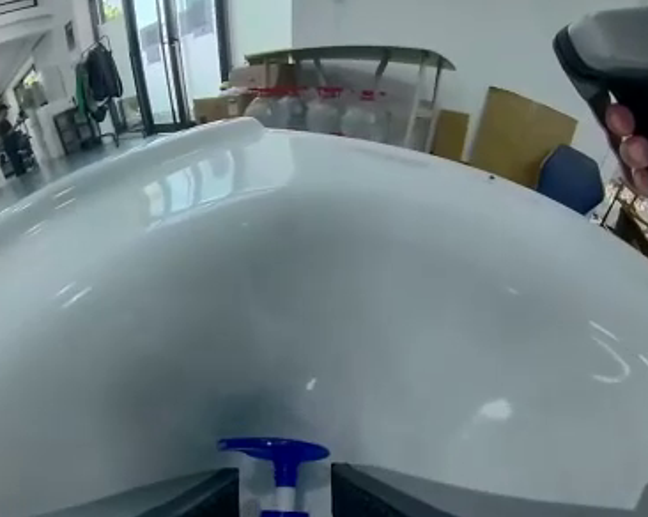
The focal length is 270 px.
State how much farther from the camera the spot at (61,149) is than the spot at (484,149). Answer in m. 1.66
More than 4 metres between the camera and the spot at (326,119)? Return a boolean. false
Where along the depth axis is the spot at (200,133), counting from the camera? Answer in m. 0.17
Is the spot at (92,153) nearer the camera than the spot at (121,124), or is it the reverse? spot at (92,153)
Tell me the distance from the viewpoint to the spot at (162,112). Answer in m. 3.16
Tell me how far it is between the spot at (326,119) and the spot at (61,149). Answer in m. 4.94
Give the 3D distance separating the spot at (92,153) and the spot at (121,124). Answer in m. 0.89
